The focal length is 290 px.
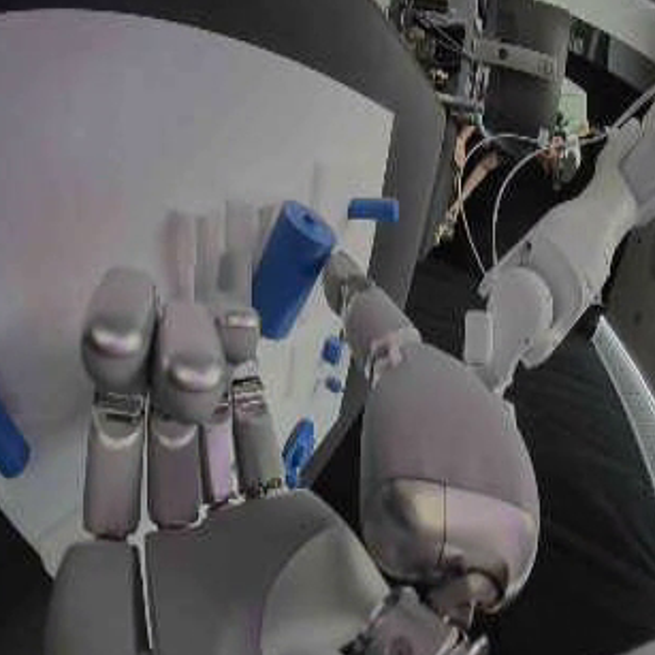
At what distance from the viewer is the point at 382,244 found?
15.57 inches

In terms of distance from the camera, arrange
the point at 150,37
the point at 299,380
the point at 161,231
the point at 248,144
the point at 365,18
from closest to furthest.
the point at 150,37 < the point at 161,231 < the point at 248,144 < the point at 365,18 < the point at 299,380

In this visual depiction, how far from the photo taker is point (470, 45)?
0.854 meters

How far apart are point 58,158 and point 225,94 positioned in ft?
0.262

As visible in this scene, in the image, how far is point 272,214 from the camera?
0.559 feet

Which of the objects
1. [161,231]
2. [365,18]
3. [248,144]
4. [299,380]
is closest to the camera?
[161,231]

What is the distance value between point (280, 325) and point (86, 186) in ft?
0.398

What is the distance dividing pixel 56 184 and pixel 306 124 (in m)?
0.151

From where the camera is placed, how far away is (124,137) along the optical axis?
81 millimetres

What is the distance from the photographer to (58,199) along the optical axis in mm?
66

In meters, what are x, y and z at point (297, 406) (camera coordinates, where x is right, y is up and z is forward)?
(-0.032, -0.070, 0.310)

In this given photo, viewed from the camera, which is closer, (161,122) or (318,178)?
(161,122)

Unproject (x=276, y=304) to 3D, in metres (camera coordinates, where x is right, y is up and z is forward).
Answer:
(-0.030, 0.011, 0.166)

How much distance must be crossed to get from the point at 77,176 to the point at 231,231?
8.4 centimetres

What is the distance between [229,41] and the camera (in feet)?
0.346

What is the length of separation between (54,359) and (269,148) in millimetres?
140

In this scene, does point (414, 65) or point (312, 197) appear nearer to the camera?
point (312, 197)

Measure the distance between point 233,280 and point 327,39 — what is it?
0.501ft

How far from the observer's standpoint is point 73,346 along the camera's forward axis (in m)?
0.085

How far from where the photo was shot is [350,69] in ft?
0.655

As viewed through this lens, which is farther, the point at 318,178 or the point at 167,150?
the point at 318,178

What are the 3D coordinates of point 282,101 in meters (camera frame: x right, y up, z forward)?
(-0.024, 0.107, 0.148)

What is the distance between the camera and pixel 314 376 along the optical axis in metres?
0.324
